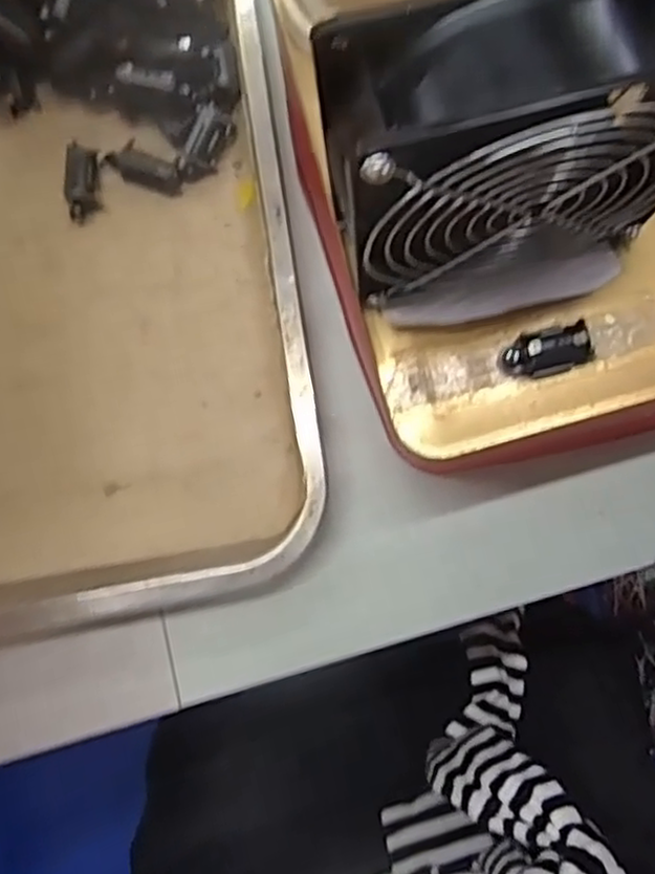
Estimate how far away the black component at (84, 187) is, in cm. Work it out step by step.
Opposite edges: (77, 142), (77, 224)
Physical size ~ 3.9 cm
Apparent size = 224 - 142 = 82 px
Focal length ~ 750 px
Depth = focal length * physical size / apparent size = 750 * 3.9 / 82 = 35.7 cm
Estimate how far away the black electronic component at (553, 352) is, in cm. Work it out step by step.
Opposite edges: (498, 364), (592, 339)
Physical size ~ 3.7 cm
Apparent size = sqrt((592 - 498)**2 + (364 - 339)**2) = 97 px
Depth = focal length * physical size / apparent size = 750 * 3.7 / 97 = 28.6 cm
